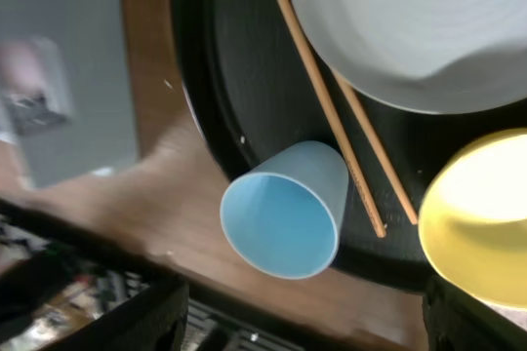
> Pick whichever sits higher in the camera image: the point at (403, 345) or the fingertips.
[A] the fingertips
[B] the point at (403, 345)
A
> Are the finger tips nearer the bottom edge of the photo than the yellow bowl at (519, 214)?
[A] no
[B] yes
B
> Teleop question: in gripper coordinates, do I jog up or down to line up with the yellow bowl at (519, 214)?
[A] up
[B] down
B
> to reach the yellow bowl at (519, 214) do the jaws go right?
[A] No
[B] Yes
B
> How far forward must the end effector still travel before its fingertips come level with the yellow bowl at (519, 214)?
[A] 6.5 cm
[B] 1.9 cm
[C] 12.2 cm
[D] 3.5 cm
C
